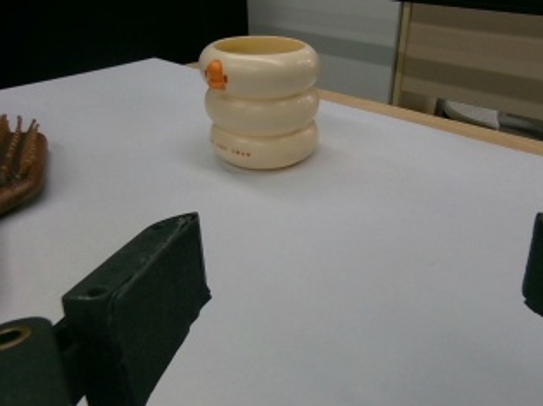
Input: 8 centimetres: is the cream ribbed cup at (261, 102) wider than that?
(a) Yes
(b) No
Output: a
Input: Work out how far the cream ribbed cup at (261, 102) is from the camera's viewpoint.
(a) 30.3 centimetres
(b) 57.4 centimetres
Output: a
